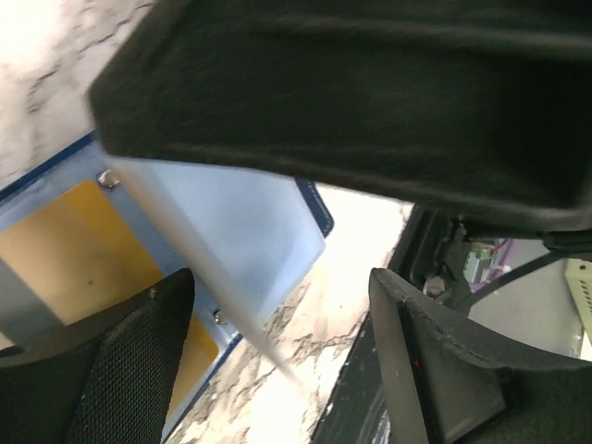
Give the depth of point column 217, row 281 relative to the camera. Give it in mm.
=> 158
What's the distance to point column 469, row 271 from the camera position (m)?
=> 0.339
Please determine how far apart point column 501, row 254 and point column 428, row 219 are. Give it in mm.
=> 146
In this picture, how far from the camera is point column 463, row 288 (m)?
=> 0.329
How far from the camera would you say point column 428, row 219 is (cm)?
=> 28.9
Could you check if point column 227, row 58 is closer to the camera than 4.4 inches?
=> yes
